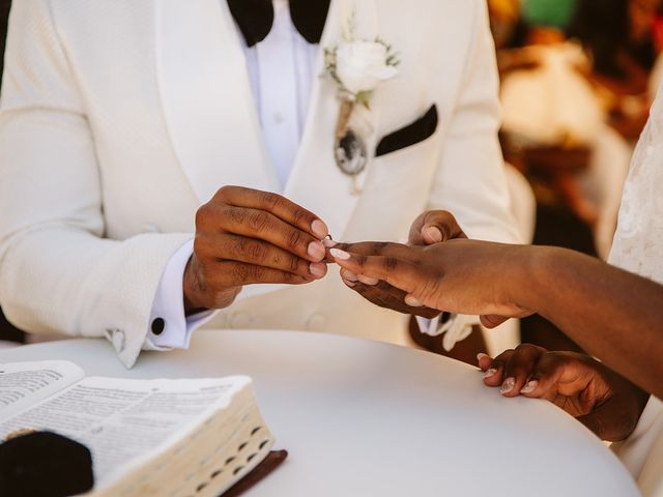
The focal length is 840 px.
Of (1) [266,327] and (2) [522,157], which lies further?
(2) [522,157]

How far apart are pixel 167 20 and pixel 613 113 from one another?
383cm

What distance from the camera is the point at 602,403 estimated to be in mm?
1135

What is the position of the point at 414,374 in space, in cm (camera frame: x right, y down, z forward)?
(11, 17, 111)

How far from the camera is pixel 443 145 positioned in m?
1.62

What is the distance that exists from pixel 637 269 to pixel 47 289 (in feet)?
2.83

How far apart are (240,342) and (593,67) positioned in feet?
15.3

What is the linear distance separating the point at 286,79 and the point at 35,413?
788 millimetres

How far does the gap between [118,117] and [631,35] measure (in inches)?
183

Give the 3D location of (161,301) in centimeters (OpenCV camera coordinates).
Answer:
(-25, 8, 122)

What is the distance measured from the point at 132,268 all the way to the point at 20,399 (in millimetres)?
323

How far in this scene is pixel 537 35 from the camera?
473cm

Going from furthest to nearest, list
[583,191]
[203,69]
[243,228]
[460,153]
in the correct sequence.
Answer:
[583,191], [460,153], [203,69], [243,228]

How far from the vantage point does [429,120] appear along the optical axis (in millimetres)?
1508

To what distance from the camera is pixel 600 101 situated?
464 cm

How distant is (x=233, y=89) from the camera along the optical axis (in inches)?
53.3

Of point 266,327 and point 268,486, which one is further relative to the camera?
point 266,327

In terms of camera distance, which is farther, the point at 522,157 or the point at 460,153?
the point at 522,157

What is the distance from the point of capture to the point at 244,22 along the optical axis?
1371mm

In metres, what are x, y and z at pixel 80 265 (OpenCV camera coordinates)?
(-0.38, 0.03, 1.28)

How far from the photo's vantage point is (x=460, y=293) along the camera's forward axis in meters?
0.94

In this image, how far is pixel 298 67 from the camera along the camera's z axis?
1493mm

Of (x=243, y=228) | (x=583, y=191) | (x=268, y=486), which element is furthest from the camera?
(x=583, y=191)
